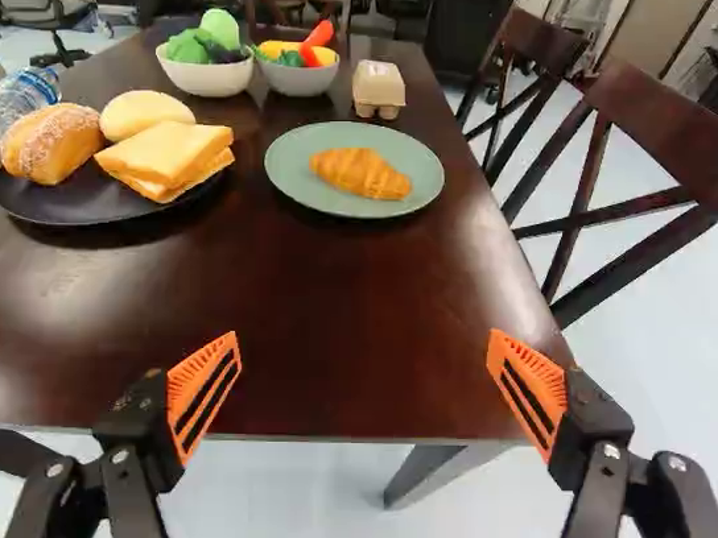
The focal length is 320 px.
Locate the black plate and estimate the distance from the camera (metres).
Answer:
(74, 214), 0.341 metres

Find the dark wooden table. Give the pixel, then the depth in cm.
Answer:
(313,294), 30.5 cm

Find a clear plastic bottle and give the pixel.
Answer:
(11, 106)

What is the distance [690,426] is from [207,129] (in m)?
1.596

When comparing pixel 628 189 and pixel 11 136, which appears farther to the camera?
pixel 628 189

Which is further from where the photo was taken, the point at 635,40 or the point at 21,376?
the point at 635,40

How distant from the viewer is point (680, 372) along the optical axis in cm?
113.8

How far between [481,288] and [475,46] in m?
3.385

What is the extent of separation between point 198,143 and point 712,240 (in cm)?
263.3

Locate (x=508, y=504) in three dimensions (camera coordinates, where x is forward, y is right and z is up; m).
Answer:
(0.813, 0.391, -0.616)

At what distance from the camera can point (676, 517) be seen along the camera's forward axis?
8.4 cm

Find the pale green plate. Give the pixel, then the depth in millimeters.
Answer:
(298,189), 404 millimeters

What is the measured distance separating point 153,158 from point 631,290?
1.827m

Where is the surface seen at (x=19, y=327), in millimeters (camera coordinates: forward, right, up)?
(255, -277, -48)

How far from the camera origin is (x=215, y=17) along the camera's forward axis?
1.775ft

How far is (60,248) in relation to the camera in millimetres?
313

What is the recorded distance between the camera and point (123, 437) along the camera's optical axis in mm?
104

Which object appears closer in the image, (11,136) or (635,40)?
(11,136)

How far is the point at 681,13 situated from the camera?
10.544 ft

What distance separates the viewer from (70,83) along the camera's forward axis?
1.777 feet

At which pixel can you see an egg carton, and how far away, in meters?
(379,92), 0.560 meters

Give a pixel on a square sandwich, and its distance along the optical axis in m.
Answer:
[168,158], 0.354 m

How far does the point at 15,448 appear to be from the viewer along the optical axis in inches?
18.77
